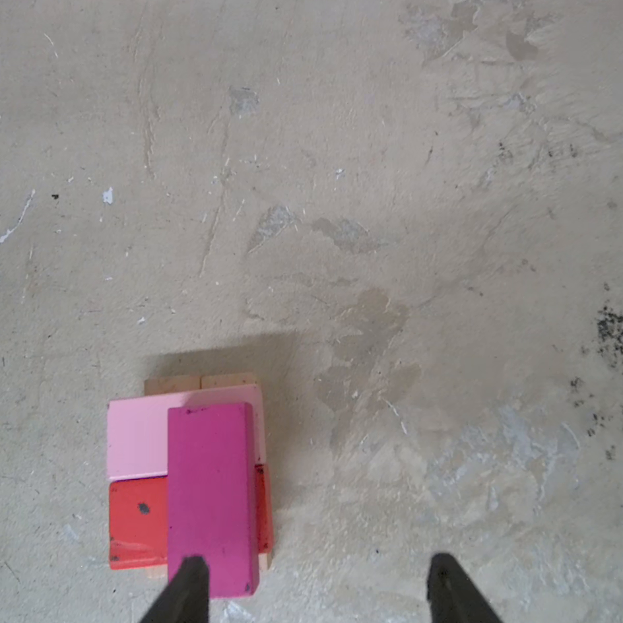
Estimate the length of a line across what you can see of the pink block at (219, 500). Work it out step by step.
Physical span ~ 3.0 cm
Endpoints: (167, 502), (255, 499)
Span in the image = sqrt((255 - 167)**2 + (502 - 499)**2) = 88 px
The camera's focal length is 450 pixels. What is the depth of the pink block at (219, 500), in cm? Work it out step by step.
Distance = focal length * physical span / span in the image = 450 * 3.0 / 88 = 15.3 cm
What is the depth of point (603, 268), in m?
0.216
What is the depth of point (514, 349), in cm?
20.8
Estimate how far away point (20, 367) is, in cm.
21.2
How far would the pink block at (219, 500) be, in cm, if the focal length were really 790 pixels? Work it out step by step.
Distance = focal length * physical span / span in the image = 790 * 3.0 / 88 = 26.9 cm
